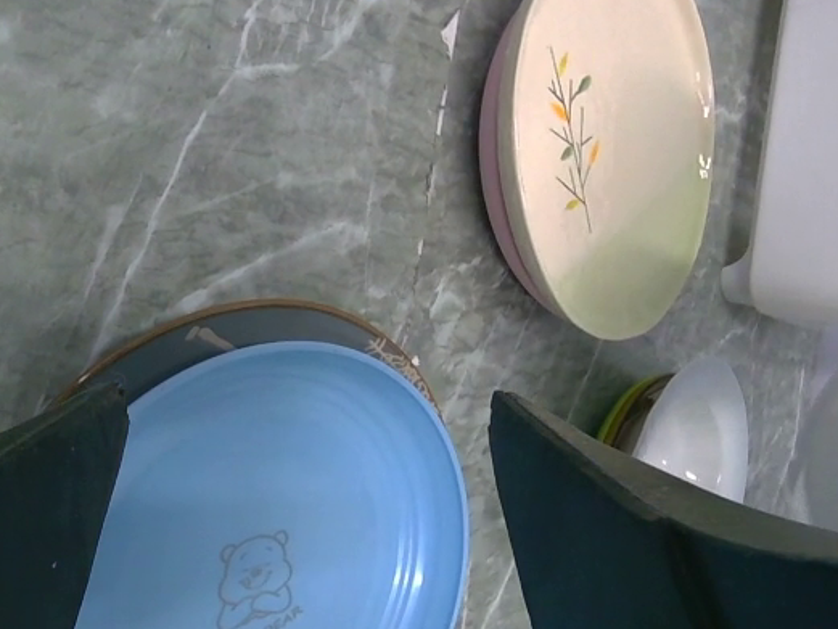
The horizontal offset in the image from the tool tip to the cream plate at [608, 82] is 14.5cm to the right.
Along where the gripper points, the separation between its tips and the cream plate at [608, 82] is 22.2cm.
